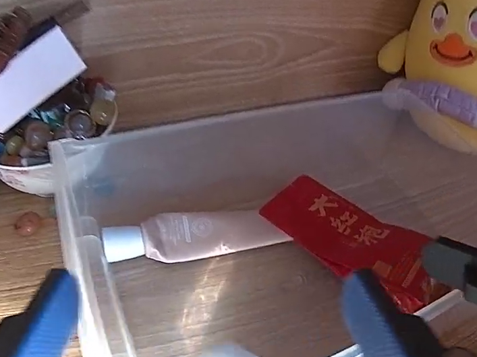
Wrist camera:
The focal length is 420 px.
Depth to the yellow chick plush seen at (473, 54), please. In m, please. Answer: 0.292 m
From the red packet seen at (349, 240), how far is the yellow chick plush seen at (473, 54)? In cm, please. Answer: 19.9 cm
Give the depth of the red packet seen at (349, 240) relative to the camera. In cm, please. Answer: 25.2 cm
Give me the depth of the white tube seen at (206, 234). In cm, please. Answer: 25.6 cm
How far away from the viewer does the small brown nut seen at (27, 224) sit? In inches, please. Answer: 10.4 in
